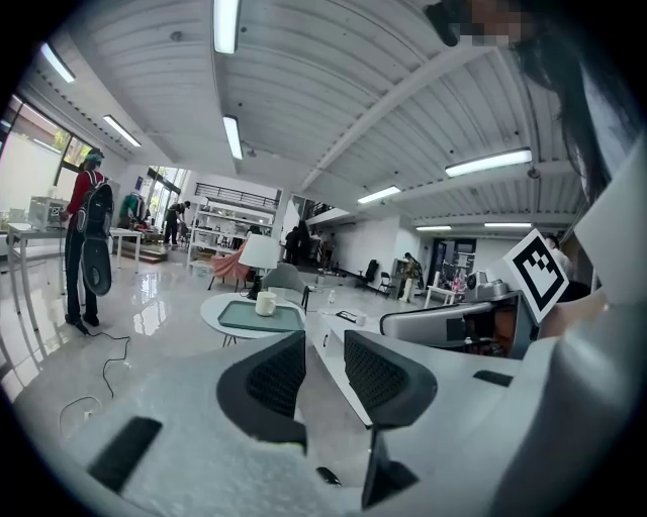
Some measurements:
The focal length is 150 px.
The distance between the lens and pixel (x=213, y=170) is 130 in.
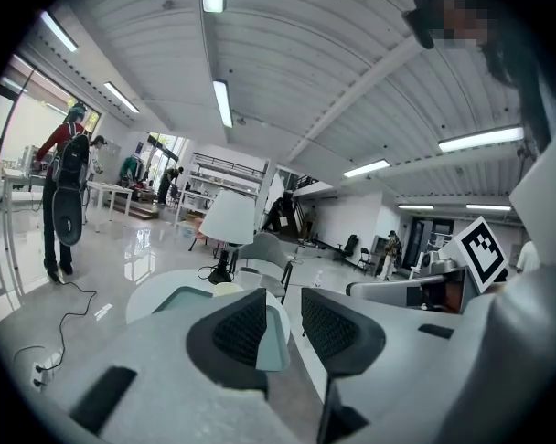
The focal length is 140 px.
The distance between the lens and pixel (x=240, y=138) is 140 in.
